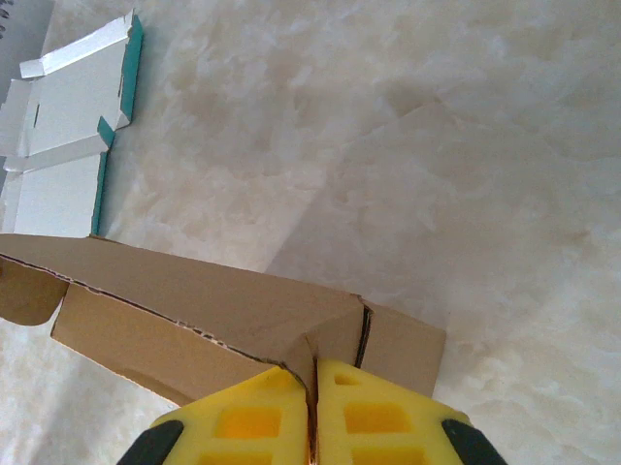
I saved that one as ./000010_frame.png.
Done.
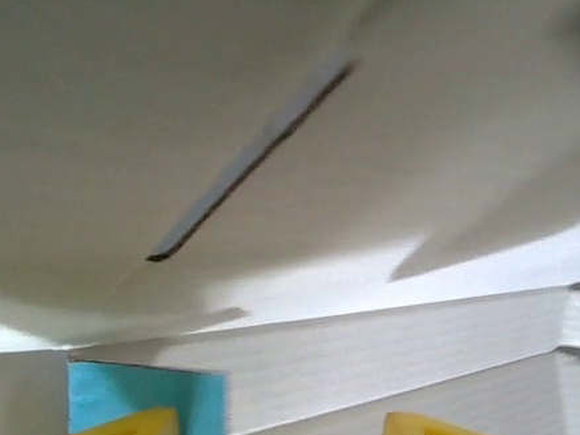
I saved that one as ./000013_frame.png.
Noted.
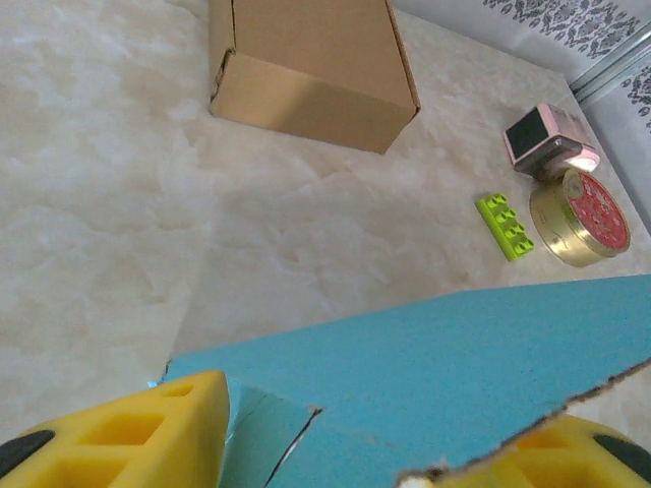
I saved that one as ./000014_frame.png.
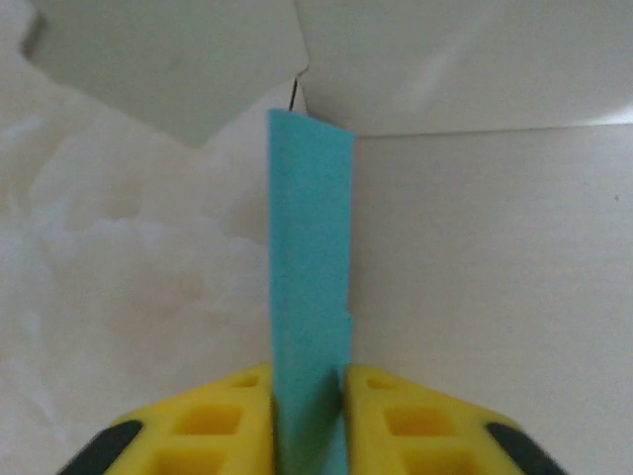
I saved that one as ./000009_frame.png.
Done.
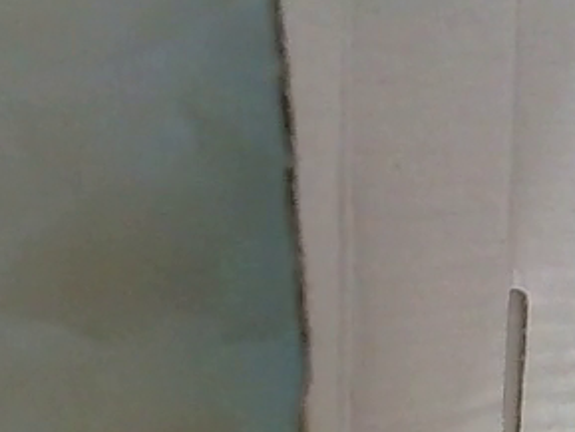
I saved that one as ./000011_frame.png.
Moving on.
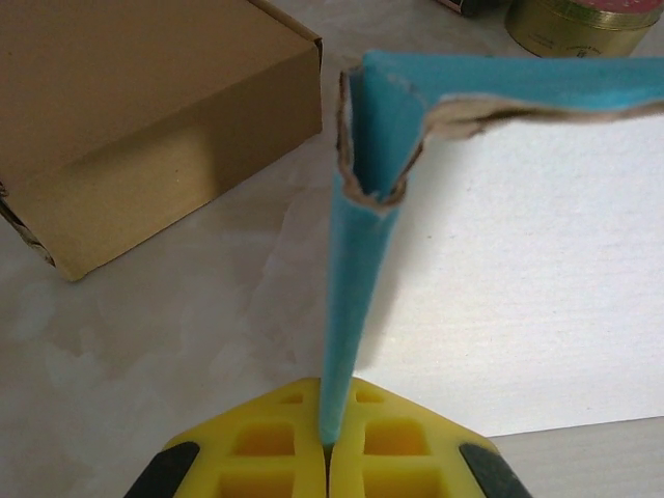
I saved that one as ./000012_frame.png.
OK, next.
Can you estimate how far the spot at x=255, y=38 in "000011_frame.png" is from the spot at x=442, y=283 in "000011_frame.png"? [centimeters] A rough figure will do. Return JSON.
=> {"estimate_cm": 4}
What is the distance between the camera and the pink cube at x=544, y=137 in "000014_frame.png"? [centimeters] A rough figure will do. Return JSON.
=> {"estimate_cm": 40}
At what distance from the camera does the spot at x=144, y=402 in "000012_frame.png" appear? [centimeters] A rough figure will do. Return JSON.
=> {"estimate_cm": 15}
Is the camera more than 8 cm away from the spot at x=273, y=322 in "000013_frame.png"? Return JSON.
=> {"estimate": true}
